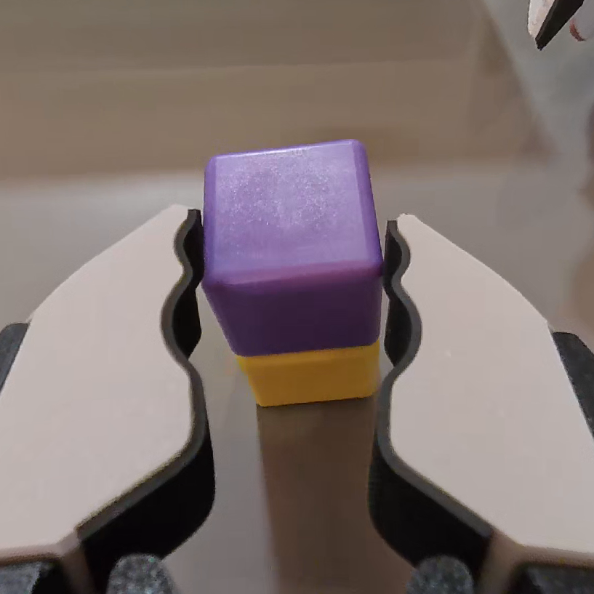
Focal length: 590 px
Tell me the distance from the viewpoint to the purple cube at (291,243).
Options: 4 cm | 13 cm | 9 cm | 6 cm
13 cm
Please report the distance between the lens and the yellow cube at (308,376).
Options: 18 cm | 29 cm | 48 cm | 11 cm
18 cm
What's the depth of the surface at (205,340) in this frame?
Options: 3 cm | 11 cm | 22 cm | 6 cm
22 cm
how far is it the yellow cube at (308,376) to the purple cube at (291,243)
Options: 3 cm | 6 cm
6 cm
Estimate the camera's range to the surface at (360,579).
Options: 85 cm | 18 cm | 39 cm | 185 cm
18 cm
